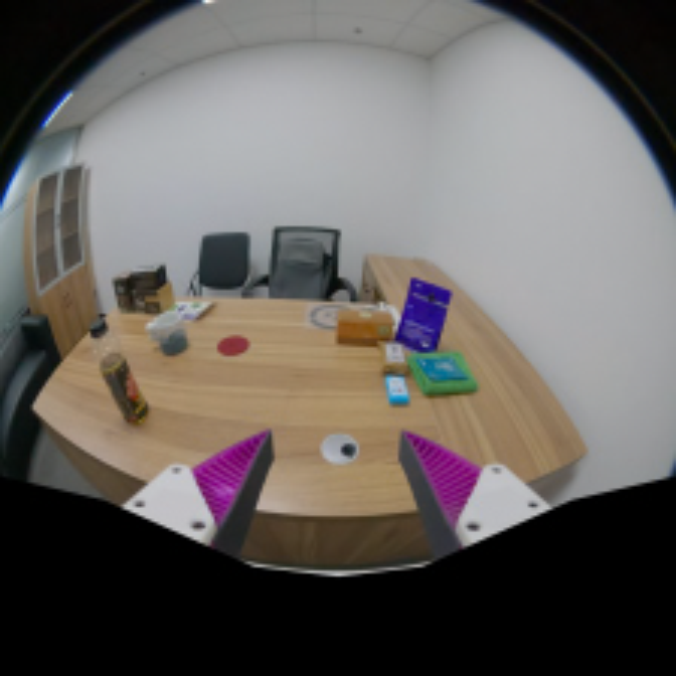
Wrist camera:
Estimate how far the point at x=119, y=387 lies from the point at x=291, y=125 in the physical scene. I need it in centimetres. 194.8 centimetres.
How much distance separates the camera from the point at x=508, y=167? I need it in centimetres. 75.1 centimetres.
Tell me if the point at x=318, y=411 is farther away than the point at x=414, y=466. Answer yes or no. Yes.
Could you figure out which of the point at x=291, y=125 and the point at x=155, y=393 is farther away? The point at x=291, y=125.
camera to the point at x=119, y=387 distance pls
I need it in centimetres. 36.1 centimetres.
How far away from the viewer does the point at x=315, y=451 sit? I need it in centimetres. 43.7 centimetres.
